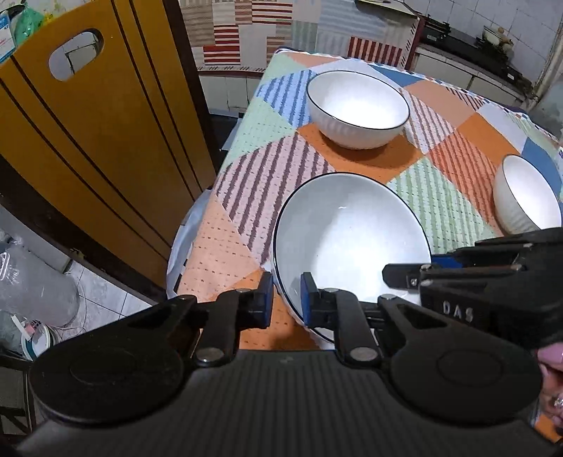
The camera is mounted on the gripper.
the white bowl seen at (356, 109) farther than the patchwork tablecloth seen at (246, 196) by ... 0.05 metres
the counter seen at (469, 67) z distance from camera ... 0.90 metres
point (299, 39) depth estimate ... 1.01 metres
farther target (point (459, 240), point (195, 204)) ... point (195, 204)
